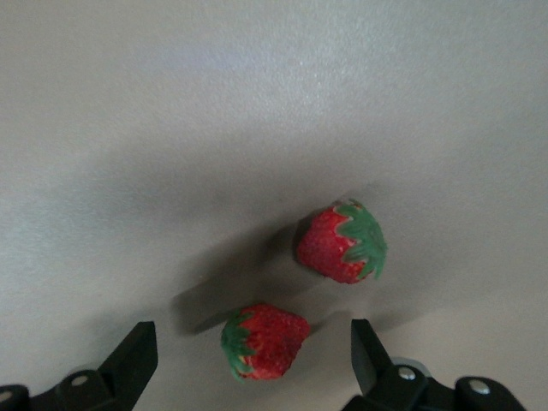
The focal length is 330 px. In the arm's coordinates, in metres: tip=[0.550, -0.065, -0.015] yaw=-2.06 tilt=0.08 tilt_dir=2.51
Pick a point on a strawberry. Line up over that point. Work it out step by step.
Strawberry: pixel (263, 336)
Spot straight below the gripper: (254, 327)
Error right in the picture ~ 0.006 m
Error up in the picture ~ 0.011 m (measured in the arm's xy plane; from this camera angle, the point appears below the landing spot)
Picture right, in the arm's axes = (cos(yaw), sin(yaw)) = (cos(-2.06), sin(-2.06)) = (-0.470, -0.883)
Picture up, in the arm's axes = (-sin(yaw), cos(yaw)) = (0.883, -0.470)
Move = error right * picture right + error up * picture up = 0.006 * (-0.470, -0.883) + 0.011 * (0.883, -0.470) = (0.007, -0.010) m
Target = tip + move = (0.550, -0.065) + (0.007, -0.010) = (0.557, -0.075) m
Distance to move = sqrt(0.007**2 + (-0.010)**2) = 0.012 m
Lined up before the move (within 0.02 m)? 0.012 < 0.02, so yes
